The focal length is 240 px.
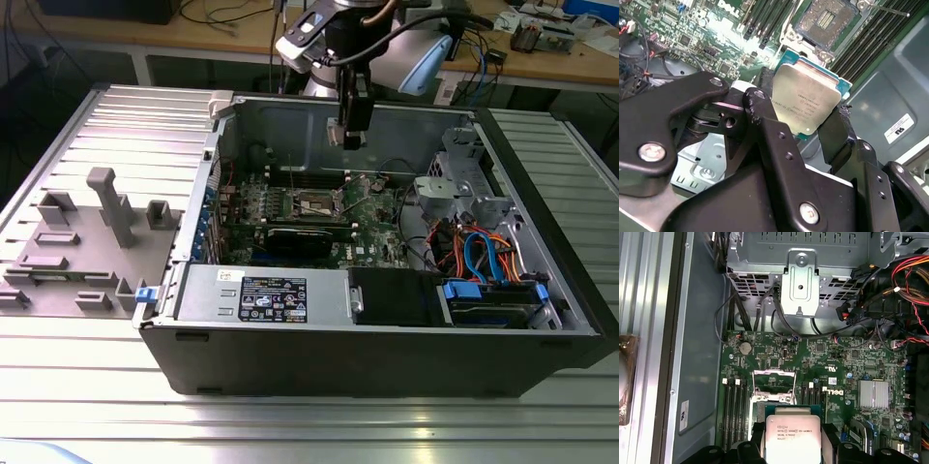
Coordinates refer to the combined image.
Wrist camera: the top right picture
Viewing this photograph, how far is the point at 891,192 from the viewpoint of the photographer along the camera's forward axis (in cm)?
8.9

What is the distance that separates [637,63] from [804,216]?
1.027ft

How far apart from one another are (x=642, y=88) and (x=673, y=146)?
0.241m

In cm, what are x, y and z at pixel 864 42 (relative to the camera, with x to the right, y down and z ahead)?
(10.9, -8.9, 28.0)

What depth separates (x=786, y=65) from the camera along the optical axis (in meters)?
0.132

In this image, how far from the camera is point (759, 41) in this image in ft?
0.955

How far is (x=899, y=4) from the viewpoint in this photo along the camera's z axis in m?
0.253

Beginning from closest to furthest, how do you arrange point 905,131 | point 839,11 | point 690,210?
1. point 690,210
2. point 905,131
3. point 839,11

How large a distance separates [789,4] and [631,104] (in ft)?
0.767

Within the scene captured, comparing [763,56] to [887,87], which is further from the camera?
[763,56]

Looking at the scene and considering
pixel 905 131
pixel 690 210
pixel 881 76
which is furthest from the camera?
pixel 881 76

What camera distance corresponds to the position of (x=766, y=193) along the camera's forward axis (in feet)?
0.231

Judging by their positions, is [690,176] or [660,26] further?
[690,176]

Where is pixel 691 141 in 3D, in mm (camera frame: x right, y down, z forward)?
(-34, 11, 101)

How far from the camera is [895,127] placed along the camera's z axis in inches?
8.70

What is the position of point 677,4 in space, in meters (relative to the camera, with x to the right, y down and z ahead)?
(-0.111, -0.129, 0.273)

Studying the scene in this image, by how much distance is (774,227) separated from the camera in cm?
6.2

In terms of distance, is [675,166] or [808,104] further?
[808,104]

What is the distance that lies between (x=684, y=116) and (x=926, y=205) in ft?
0.325

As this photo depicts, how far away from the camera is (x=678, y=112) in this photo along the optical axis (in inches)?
3.14

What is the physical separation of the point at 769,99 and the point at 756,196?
5.4cm

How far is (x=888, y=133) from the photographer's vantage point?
8.91 inches

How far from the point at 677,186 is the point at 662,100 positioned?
0.949 feet
